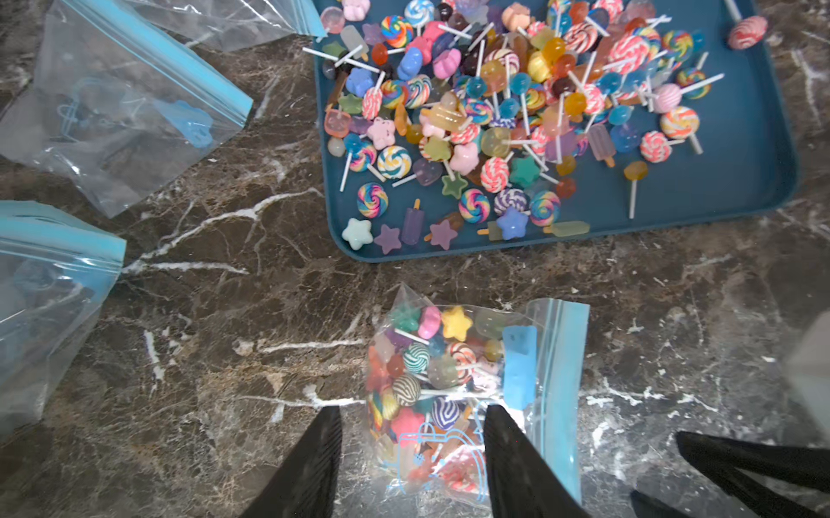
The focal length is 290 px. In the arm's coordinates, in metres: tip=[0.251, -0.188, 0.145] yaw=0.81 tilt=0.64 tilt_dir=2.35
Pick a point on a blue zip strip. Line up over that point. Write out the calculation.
Blue zip strip: pixel (556, 359)
Spot straight below the gripper: (408, 363)
Offset right in the picture ≈ 0.089 m
Offset up in the picture ≈ 0.006 m
Picture right, in the arm's axes = (cos(yaw), sin(yaw)) = (cos(0.81), sin(0.81)) = (0.689, 0.724)
Picture up, in the arm's axes = (-sin(yaw), cos(yaw)) = (-0.724, 0.689)
Move = offset right · picture right + offset up · picture up = 0.089 · (0.689, 0.724) + 0.006 · (-0.724, 0.689) = (0.057, 0.069) m
Goal = tip + move = (0.251, -0.188) + (0.057, 0.069) = (0.308, -0.119) m
Length of the move = √(0.057² + 0.069²) = 0.089 m
Lined up before moving (within 0.02 m)? 0.089 ≥ 0.02, so no
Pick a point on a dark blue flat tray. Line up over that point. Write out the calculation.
Dark blue flat tray: pixel (727, 179)
Spot straight below the gripper: (408, 363)
Offset right in the picture ≈ 0.264 m
Offset up in the picture ≈ 0.133 m
Picture right, in the arm's axes = (cos(yaw), sin(yaw)) = (cos(0.81), sin(0.81)) = (0.689, 0.724)
Picture up, in the arm's axes = (-sin(yaw), cos(yaw)) = (-0.724, 0.689)
Move = offset right · picture right + offset up · picture up = 0.264 · (0.689, 0.724) + 0.133 · (-0.724, 0.689) = (0.086, 0.283) m
Goal = tip + move = (0.251, -0.188) + (0.086, 0.283) = (0.337, 0.095) m
Length of the move = √(0.086² + 0.283²) = 0.296 m
Lined up before moving (within 0.02 m)? 0.296 ≥ 0.02, so no
